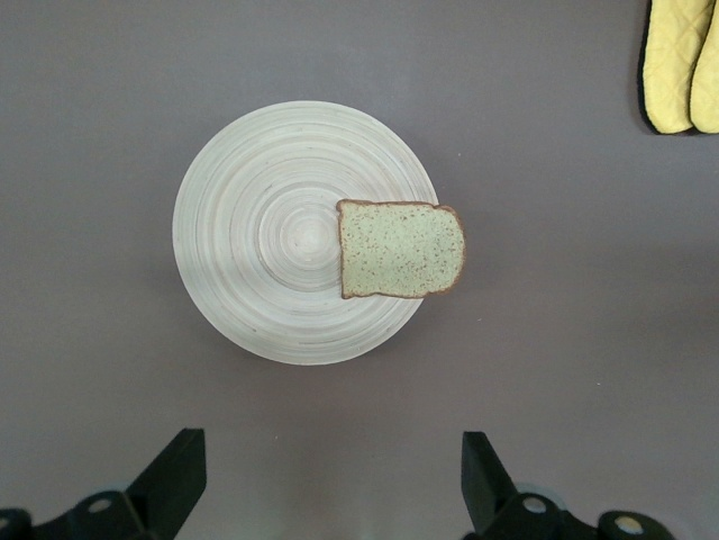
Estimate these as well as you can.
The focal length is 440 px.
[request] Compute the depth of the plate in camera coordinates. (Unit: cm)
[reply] 51
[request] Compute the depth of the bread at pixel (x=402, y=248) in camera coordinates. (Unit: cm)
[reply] 49
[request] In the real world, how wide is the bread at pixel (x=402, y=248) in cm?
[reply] 14
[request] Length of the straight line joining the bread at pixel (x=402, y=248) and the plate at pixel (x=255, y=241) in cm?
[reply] 17
